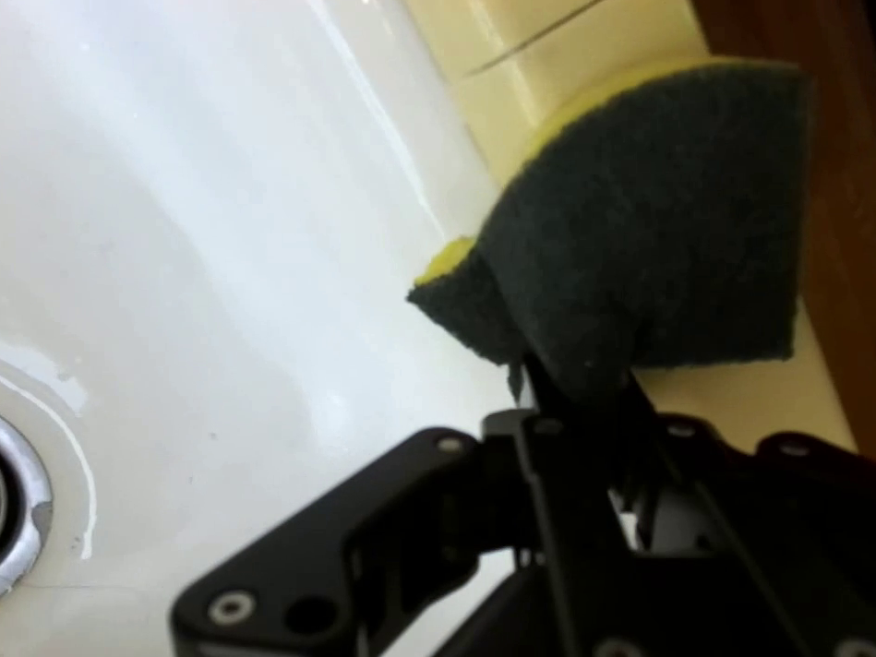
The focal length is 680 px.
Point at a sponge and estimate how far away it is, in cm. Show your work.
Pixel: (626, 266)
Opposite edges: (486, 220), (799, 237)
Size in pixels = √((799 − 486)² + (237 − 220)²) = 313 px
True size ≈ 5.8 cm
Distance from the camera = focal length × true size ÷ size in pixels = 680 × 5.8 ÷ 313 = 12.6 cm
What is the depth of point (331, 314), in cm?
32.4
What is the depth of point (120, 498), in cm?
31.5
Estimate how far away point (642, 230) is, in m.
0.124
